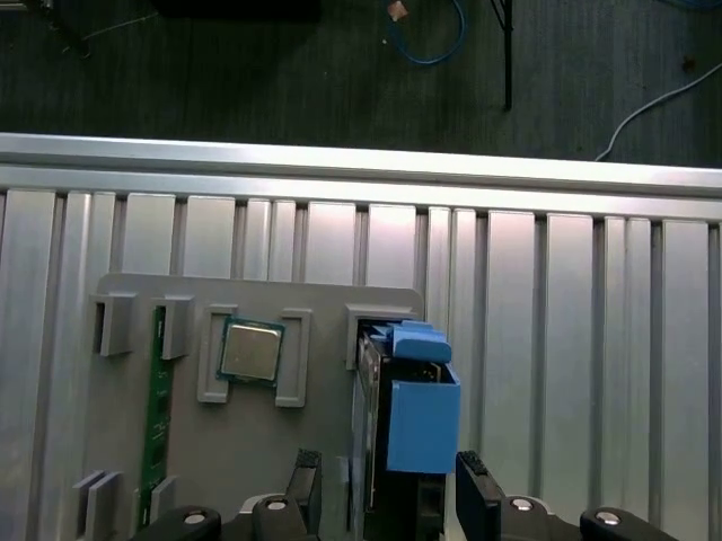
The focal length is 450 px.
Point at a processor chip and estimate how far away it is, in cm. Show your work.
Position in the image: (252, 343)
Edges: (246, 380), (254, 321)
Span in pixels = √((254 - 246)² + (380 - 321)²) = 60 px
True span ≈ 3.5 cm
Depth = focal length · true span / span in pixels = 450 · 3.5 / 60 = 26.2 cm
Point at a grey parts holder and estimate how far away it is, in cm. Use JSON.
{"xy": [237, 436], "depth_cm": 27.5}
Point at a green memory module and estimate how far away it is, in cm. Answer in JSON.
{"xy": [161, 369], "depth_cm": 26.1}
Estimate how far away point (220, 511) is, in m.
0.272
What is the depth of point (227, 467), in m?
0.274
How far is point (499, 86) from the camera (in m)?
1.163
